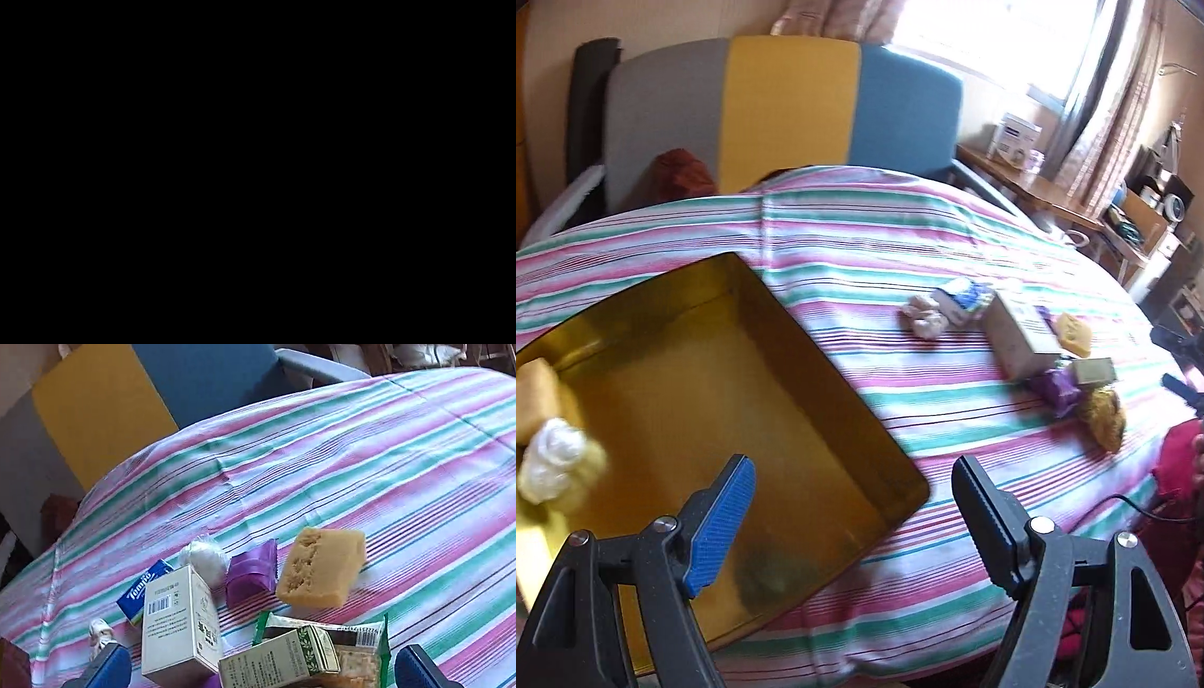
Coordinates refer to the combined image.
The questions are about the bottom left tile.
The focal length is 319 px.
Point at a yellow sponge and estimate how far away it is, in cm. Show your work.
Location: (322, 565)
Opposite edges: (307, 610), (337, 529)
Span in the image = √((337 - 307)² + (610 - 529)²) = 86 px
Actual span ≈ 7.2 cm
Distance from the camera = focal length × actual span / span in the image = 319 × 7.2 / 86 = 26.7 cm
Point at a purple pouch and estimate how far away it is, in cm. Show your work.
Location: (251, 573)
Opposite edges: (224, 582), (277, 565)
Span in the image = √((277 - 224)² + (582 - 565)²) = 56 px
Actual span ≈ 5.0 cm
Distance from the camera = focal length × actual span / span in the image = 319 × 5.0 / 56 = 28.5 cm
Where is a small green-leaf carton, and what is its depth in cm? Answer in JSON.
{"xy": [278, 664], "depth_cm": 18.2}
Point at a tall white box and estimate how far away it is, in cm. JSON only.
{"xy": [177, 625], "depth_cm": 23.8}
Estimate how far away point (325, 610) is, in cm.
25.6
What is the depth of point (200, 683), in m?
0.23
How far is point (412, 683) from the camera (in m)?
0.09
